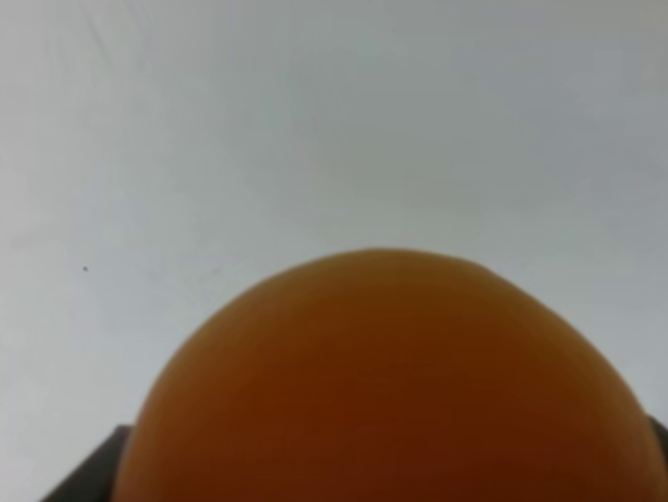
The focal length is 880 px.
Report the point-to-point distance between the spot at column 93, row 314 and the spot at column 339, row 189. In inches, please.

2.6 inches

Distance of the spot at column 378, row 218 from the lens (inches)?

8.4 inches

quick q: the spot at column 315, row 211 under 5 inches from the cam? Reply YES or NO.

NO

